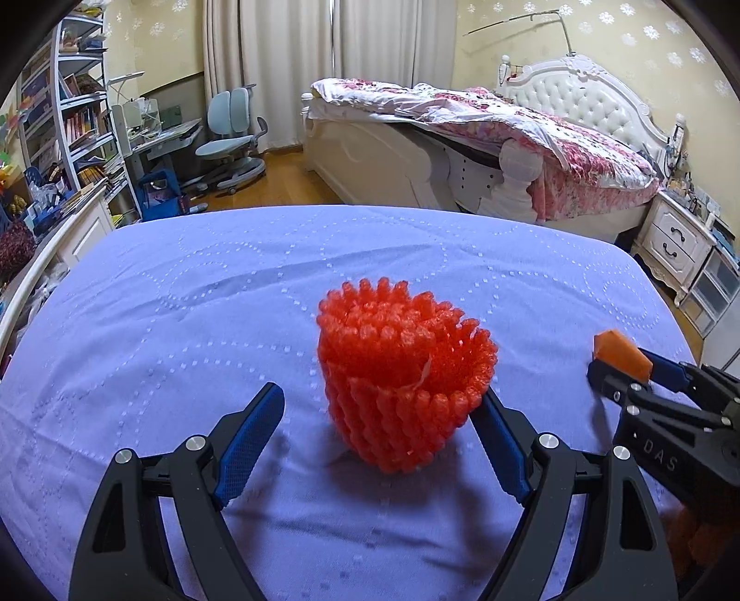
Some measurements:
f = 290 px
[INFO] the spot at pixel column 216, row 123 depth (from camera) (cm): 159.6
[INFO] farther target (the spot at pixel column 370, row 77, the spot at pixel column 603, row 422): spot at pixel column 370, row 77
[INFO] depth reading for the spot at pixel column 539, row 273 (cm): 20.7
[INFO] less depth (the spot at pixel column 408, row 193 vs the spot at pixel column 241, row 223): spot at pixel column 241, row 223
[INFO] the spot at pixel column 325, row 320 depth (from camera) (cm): 9.4
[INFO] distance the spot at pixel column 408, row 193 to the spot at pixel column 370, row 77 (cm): 217.6
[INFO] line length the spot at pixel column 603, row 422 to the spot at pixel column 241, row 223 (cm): 34.9
